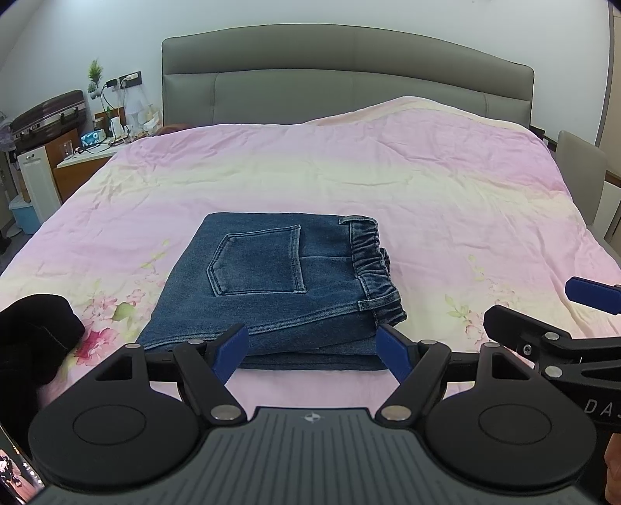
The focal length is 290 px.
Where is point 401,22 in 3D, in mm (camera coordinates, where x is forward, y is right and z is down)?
(1018, 448, -1167)

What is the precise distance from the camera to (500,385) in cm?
6.2

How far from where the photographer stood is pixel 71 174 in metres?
1.155

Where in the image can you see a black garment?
(31, 342)

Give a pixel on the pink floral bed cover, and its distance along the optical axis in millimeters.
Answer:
(427, 202), 641 millimeters

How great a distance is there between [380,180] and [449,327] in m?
0.452

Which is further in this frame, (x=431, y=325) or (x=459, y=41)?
(x=459, y=41)

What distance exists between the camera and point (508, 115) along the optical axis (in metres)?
1.053

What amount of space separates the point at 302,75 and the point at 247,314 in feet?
3.834

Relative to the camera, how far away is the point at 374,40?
3.339ft

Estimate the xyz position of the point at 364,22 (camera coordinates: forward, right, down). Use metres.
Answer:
(1.046, 0.263, -1.156)

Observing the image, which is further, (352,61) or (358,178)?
(352,61)

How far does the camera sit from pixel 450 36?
1.016 metres

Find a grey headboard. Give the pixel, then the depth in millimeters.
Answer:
(349,78), 1098 millimeters

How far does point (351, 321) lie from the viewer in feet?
1.047

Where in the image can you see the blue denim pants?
(272,288)

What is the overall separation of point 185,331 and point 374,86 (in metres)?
1.229

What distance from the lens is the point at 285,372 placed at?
0.327 metres

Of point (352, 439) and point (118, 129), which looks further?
point (118, 129)

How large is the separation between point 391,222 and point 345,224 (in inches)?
7.67

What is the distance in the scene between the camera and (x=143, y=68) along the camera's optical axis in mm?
1202
